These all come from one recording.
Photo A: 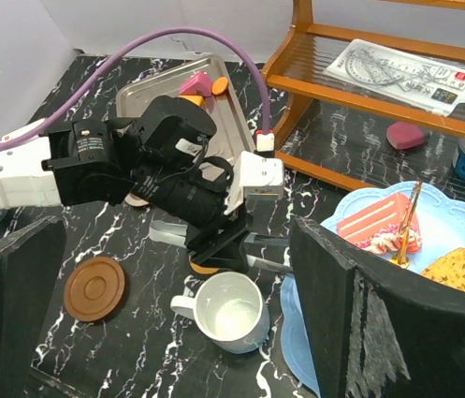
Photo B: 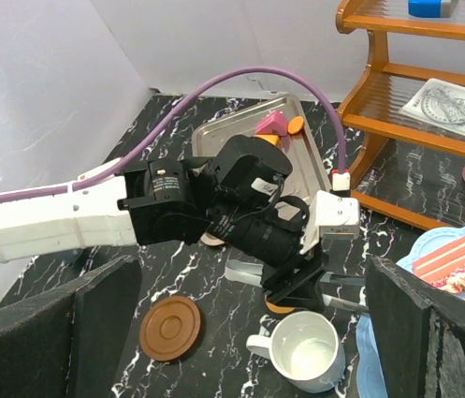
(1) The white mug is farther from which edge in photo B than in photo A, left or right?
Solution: left
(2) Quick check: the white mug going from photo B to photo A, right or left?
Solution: left
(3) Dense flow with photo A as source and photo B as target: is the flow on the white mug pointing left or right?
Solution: right
